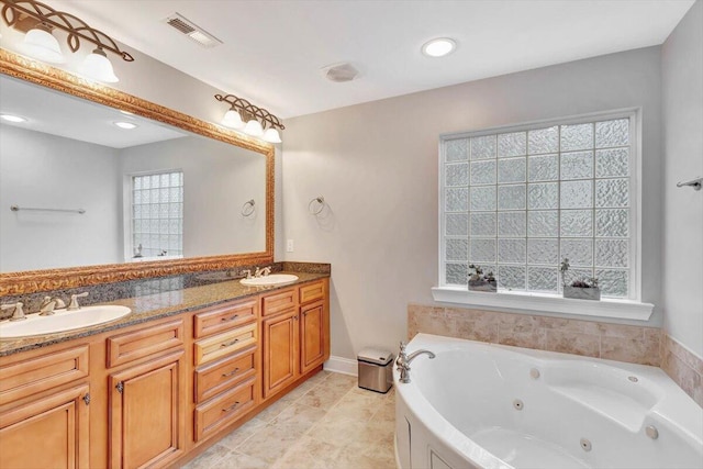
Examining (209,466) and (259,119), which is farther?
(259,119)

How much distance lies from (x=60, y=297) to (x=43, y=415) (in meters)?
0.67

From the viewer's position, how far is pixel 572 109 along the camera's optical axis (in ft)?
7.06

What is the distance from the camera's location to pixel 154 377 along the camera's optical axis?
1.62 metres

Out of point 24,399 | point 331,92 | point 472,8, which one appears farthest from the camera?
point 331,92

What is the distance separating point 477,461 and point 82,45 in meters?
2.71

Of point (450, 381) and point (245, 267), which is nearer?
point (450, 381)

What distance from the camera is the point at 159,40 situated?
1888 millimetres

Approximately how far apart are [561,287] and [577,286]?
5.5 inches

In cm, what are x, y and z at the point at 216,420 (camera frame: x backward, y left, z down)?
(-195, 82, 113)

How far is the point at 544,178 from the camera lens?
7.58 ft

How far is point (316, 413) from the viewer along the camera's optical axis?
2324mm

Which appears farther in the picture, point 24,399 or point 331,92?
point 331,92

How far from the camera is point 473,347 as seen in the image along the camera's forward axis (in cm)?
223

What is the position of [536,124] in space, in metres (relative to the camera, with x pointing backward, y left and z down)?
(-2.30, -1.32, -0.78)

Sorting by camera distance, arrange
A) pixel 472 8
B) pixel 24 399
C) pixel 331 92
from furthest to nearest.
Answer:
1. pixel 331 92
2. pixel 472 8
3. pixel 24 399

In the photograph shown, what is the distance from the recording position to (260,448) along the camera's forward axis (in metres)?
1.95

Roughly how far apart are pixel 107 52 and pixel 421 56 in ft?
6.15

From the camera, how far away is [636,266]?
204 centimetres

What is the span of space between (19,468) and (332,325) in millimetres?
2123

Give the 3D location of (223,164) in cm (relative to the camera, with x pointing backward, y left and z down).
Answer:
(-267, 106, -58)

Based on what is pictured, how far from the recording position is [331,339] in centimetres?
304

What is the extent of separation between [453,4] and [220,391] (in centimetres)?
252
